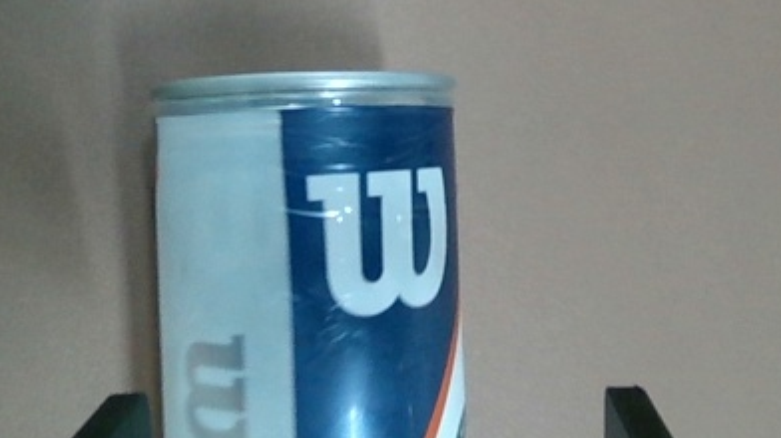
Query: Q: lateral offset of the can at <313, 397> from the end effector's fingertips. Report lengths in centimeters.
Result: Left by 1.2cm
